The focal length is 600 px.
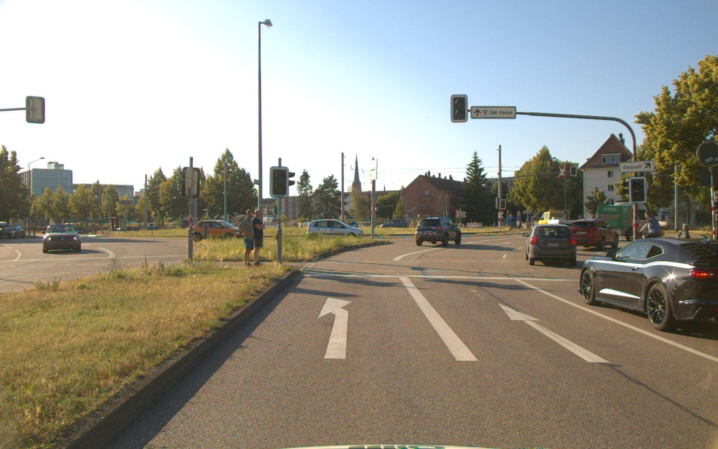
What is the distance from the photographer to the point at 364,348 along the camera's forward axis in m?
7.30

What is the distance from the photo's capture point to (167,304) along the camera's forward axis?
9.53 m

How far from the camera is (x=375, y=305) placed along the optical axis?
441 inches

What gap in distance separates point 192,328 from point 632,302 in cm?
718

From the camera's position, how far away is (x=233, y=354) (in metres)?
6.87

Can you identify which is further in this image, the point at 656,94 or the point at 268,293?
the point at 656,94

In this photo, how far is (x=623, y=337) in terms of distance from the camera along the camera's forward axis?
8.32 meters

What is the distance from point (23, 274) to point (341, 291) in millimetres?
11815

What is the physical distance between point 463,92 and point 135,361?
19603 mm

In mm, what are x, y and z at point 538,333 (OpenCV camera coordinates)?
(2444, 1520, 8507)

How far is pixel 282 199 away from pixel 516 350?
14.2 meters

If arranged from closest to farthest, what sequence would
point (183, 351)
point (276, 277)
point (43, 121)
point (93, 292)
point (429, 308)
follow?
point (183, 351) → point (429, 308) → point (93, 292) → point (276, 277) → point (43, 121)

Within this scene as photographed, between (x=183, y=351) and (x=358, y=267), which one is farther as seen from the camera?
(x=358, y=267)

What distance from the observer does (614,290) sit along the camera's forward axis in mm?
10767

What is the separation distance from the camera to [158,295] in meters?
10.9

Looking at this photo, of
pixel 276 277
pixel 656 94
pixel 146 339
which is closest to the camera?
pixel 146 339

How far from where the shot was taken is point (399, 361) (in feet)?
21.9

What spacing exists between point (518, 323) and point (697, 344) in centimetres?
246

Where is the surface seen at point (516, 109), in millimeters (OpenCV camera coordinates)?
(5835, -4058, 23174)

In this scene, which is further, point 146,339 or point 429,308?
point 429,308

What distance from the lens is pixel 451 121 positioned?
22887 millimetres

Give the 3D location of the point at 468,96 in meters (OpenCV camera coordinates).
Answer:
(3.91, -4.50, 22.91)

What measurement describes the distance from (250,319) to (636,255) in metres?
6.58
